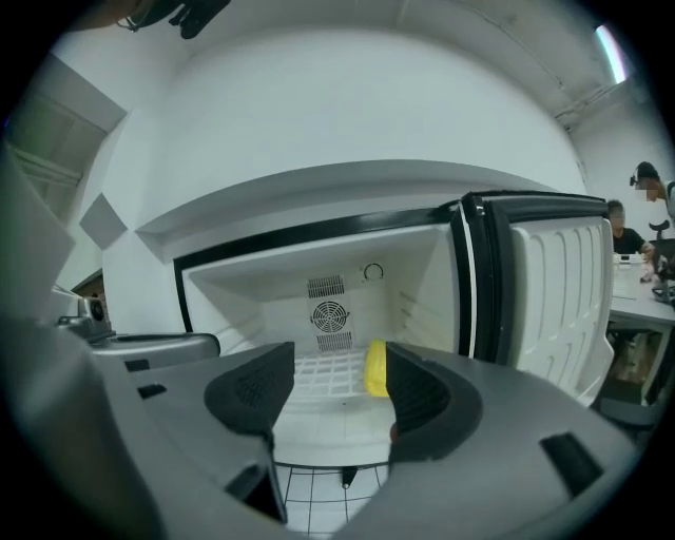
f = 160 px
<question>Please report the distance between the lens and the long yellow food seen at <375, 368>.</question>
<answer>0.21 meters.</answer>
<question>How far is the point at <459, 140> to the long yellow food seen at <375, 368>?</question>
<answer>0.79 meters.</answer>
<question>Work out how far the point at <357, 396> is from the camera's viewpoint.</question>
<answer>0.21 meters.</answer>
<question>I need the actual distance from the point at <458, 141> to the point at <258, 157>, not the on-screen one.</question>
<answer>0.71 meters.</answer>
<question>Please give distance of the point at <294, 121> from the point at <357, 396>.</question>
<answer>0.72 meters.</answer>
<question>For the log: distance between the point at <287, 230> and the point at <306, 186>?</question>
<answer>0.40 meters.</answer>
